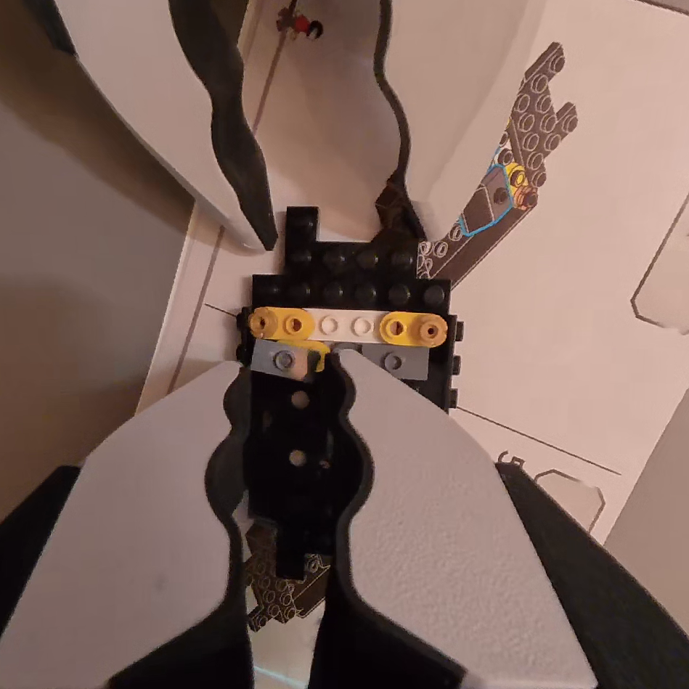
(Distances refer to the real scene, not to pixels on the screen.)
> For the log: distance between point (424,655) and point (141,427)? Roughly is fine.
6 centimetres
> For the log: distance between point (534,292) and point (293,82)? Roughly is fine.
8 centimetres
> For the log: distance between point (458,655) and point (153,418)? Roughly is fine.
7 centimetres
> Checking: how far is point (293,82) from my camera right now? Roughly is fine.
15 centimetres
